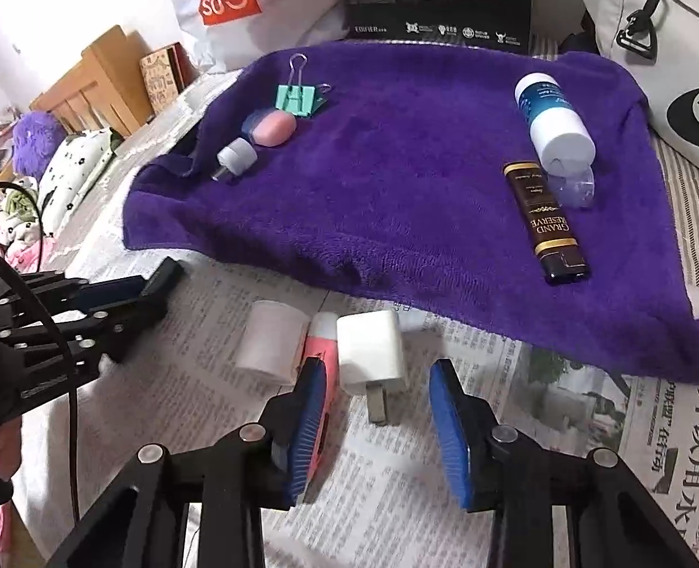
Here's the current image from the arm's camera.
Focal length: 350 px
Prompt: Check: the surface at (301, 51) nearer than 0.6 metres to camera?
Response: Yes.

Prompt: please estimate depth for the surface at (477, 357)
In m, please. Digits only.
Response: 0.144

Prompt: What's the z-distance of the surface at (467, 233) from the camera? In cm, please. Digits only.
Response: 17.1

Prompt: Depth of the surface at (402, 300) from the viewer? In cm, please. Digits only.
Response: 15.7

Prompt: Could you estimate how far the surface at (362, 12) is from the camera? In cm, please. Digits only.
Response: 30.4

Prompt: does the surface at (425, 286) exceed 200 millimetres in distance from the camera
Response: No.

